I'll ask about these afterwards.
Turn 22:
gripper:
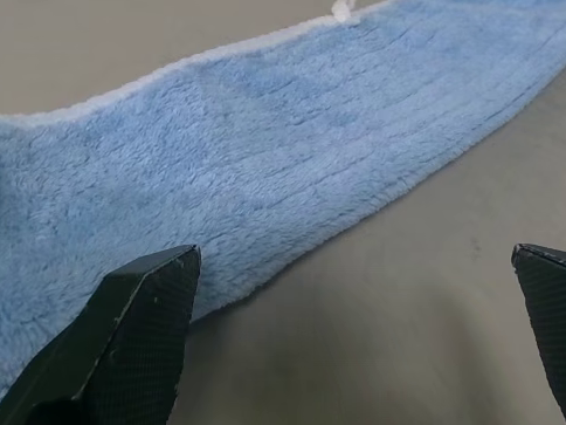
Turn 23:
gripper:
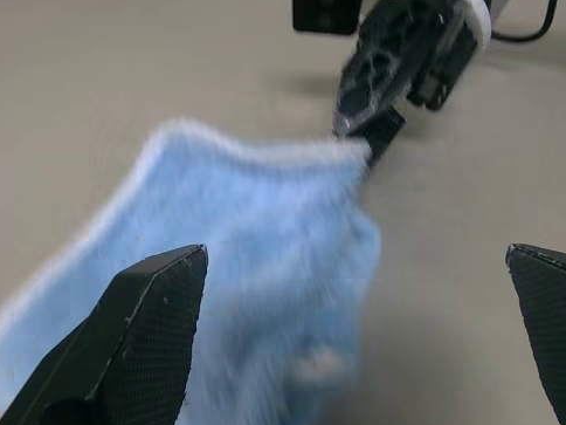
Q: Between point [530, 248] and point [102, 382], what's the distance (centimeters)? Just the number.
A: 8.3
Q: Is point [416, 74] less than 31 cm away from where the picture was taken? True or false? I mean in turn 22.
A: True.
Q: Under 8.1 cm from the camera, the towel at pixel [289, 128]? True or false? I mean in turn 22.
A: False.
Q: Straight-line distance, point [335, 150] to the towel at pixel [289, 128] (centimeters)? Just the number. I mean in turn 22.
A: 1.8
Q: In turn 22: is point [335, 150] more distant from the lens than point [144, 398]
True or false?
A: True.
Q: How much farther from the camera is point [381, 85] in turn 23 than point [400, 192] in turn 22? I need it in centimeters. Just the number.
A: 4.4
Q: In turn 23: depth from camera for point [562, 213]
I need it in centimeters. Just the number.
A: 24.2
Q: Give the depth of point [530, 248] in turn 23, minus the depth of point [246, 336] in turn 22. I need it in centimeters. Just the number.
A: -4.3
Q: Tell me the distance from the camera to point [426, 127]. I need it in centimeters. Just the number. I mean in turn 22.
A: 18.4
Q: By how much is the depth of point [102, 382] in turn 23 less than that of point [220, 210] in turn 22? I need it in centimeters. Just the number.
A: 7.4
